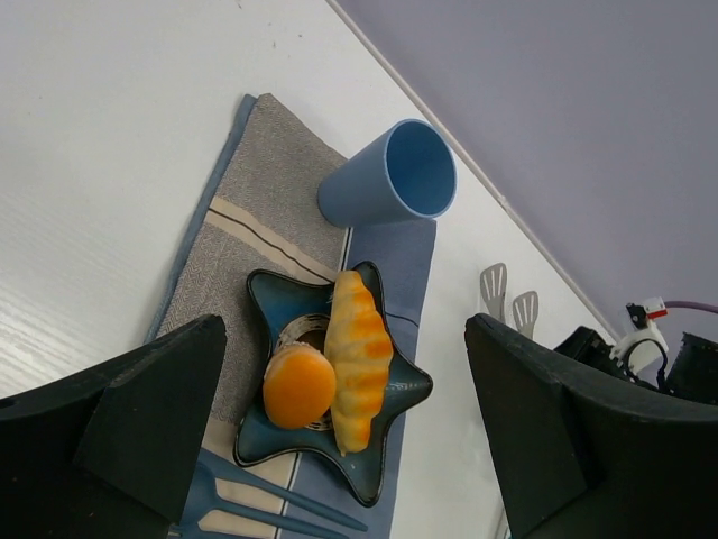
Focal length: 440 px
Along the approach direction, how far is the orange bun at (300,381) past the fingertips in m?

0.06 m.

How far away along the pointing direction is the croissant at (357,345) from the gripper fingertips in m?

0.10 m.

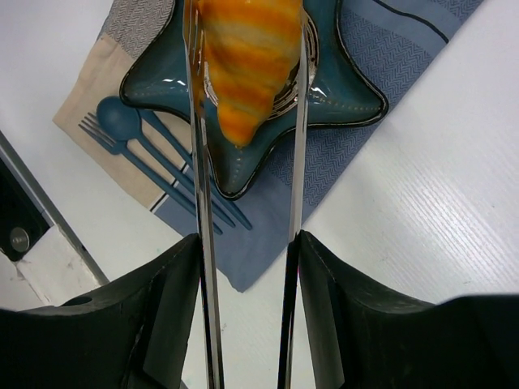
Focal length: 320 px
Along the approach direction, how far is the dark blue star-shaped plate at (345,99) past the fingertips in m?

0.12 m.

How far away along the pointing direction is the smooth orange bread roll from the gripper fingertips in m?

0.13 m.

